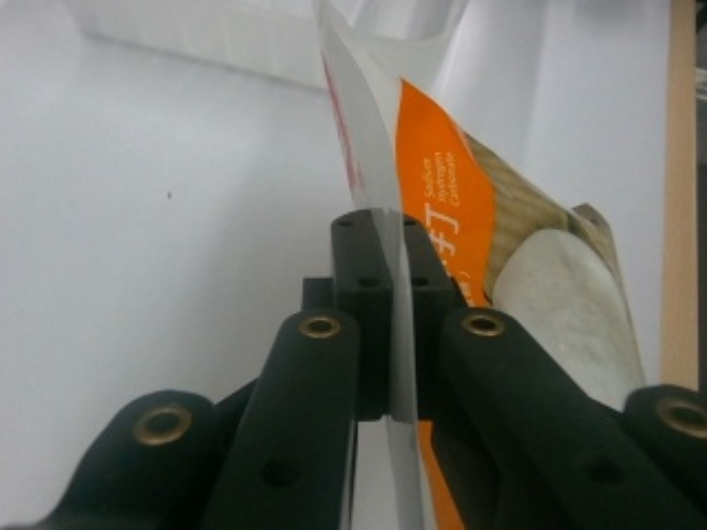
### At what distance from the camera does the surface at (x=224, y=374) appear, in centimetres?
Roughly 20.3 centimetres.

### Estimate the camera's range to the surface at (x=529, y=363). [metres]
Somewhere near 0.068 metres.

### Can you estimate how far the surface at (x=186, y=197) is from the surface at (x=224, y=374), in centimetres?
9.3 centimetres or so.

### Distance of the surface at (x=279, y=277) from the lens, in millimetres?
It's about 223 millimetres away.

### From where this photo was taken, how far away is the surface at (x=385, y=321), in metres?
0.087 metres.

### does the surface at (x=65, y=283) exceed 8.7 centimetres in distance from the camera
Yes.

